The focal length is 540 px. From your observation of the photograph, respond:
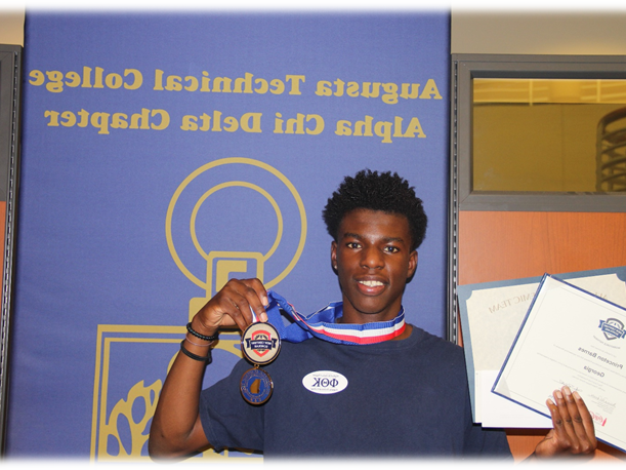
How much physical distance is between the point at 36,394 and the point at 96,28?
1460 millimetres

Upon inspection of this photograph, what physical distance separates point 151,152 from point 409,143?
102cm

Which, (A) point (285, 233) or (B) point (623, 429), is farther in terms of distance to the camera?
(A) point (285, 233)

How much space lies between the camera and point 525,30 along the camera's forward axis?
3.90 metres

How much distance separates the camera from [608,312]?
1635 mm

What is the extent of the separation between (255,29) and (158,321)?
122 cm

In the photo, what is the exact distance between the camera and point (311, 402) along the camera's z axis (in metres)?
1.71

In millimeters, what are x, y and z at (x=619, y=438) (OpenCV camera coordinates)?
(912, 605, 1603)

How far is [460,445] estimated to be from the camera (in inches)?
67.2

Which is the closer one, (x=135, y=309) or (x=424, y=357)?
(x=424, y=357)

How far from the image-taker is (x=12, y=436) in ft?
6.89

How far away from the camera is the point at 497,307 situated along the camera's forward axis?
1.72 meters

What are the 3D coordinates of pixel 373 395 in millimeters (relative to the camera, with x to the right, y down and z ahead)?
(189, 502, 1701)

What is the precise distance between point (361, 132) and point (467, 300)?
81 centimetres

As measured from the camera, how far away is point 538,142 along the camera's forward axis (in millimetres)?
3147

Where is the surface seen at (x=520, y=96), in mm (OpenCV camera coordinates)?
(1231, -816, 3199)

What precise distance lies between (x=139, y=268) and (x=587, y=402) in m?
1.63

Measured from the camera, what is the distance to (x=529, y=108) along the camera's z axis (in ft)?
10.4

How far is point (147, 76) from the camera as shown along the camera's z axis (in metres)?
2.19

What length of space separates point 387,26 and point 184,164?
3.23ft

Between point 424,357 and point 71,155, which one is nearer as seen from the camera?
point 424,357
